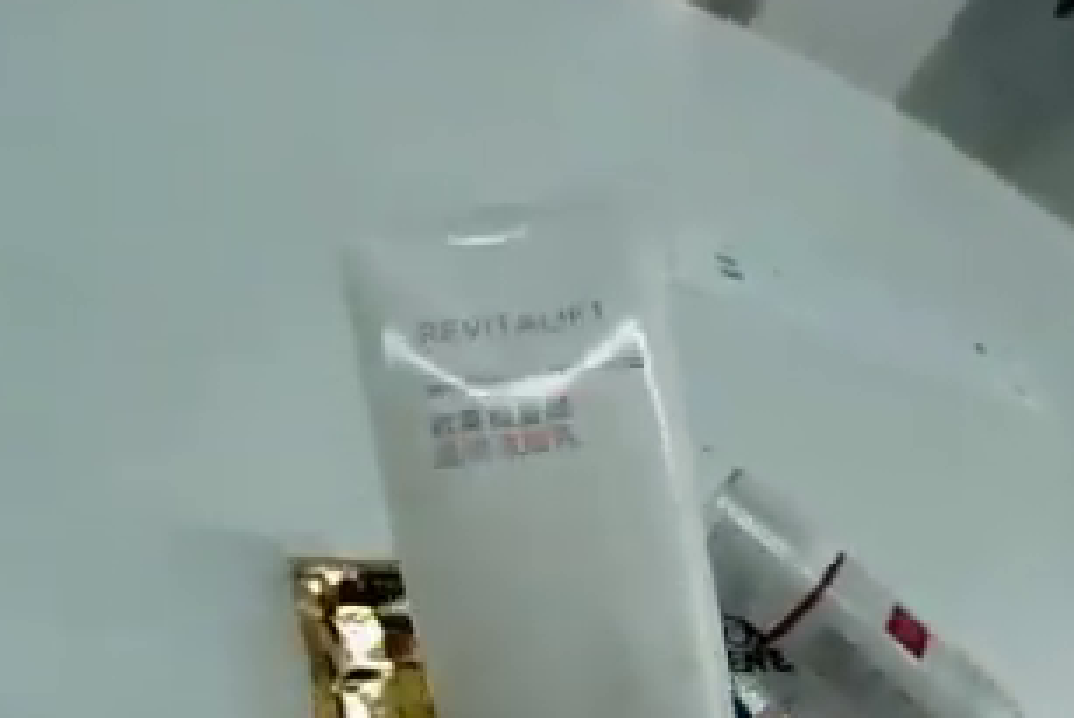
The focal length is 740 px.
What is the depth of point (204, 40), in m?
0.308
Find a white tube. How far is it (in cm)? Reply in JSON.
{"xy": [516, 344], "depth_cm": 9.2}
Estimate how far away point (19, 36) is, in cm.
25.6
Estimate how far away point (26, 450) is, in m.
0.150
